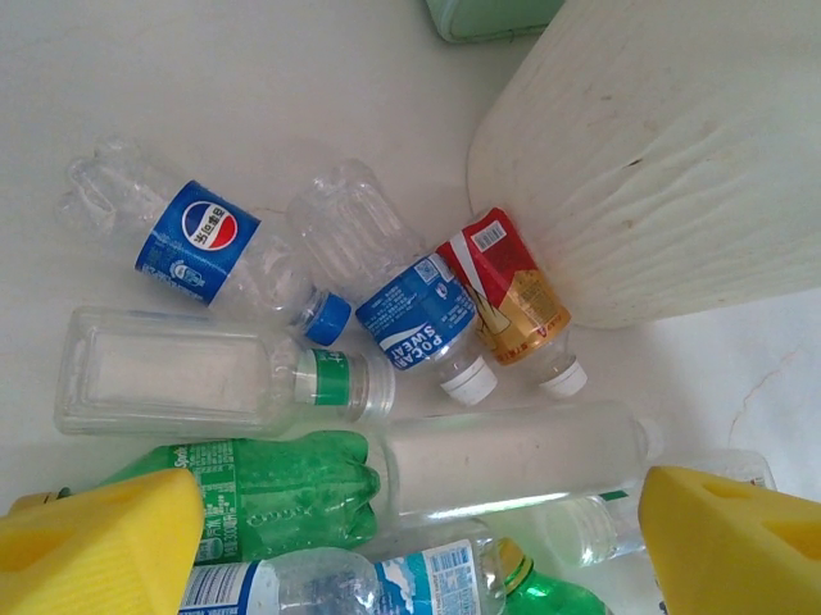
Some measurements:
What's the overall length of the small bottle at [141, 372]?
16 cm
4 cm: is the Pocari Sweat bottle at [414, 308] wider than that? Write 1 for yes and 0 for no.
1
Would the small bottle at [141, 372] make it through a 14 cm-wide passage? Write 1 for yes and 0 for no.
1
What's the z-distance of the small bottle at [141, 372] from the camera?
22 cm
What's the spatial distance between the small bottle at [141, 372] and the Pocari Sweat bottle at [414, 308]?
14 cm
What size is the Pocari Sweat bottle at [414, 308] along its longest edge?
16 cm
